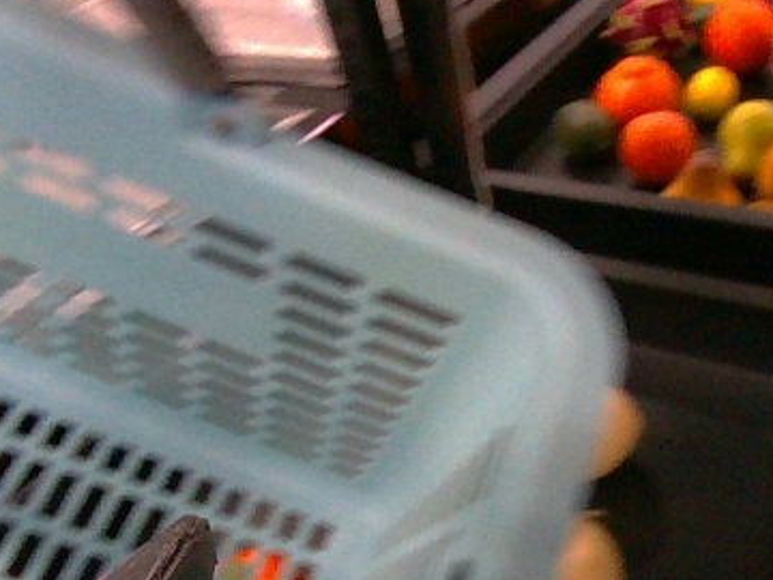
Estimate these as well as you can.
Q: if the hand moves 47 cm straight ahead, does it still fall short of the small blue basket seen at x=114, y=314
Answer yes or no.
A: No
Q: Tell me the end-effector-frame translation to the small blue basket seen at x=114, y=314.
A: Left by 15.7 cm, down by 7.9 cm, forward by 21.3 cm
